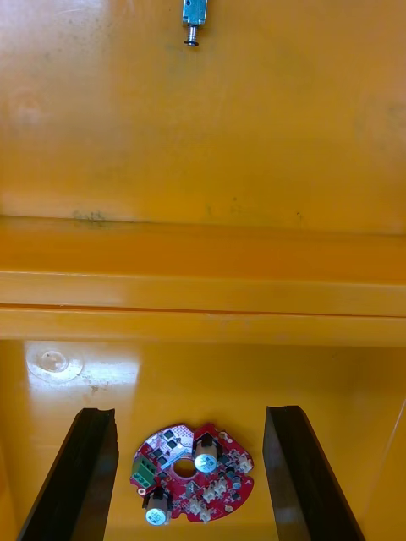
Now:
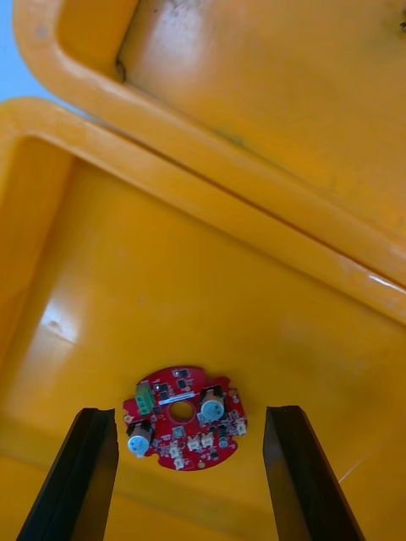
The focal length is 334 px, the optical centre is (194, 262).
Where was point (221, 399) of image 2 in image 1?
[211, 448]
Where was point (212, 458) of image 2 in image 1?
[236, 499]
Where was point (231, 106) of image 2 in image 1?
[73, 191]
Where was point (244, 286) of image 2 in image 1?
[180, 338]
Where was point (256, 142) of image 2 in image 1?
[115, 210]
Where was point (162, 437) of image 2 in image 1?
[180, 496]
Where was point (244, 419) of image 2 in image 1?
[245, 454]
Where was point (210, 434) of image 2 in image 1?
[221, 480]
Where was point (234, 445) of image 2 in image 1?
[250, 481]
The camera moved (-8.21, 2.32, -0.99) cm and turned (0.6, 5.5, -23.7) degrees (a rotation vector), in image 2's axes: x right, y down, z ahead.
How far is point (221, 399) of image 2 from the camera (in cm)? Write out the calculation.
In image 1: (211, 448)
Lens distortion: small
With the camera's turn undone = (211, 448) rotated by (-0.6, -5.5, 23.7) degrees = (102, 439)
Parallax in x = 102 - 221 = -119 px
Pixels from centre = 102 - 194 = -92 px
Depth = (focal length * move right - pixels from centre * move ahead) / parallax = (334 * (-8.21) - (-92) * (-0.99)) / (-119) = (-2742.14 - 91.08) / (-119) = -2833.22 / (-119) = 23.8 cm
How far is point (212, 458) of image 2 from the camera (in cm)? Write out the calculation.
In image 1: (236, 499)
Lens distortion: too large to triangulate
Estimated depth ~ 25.8 cm
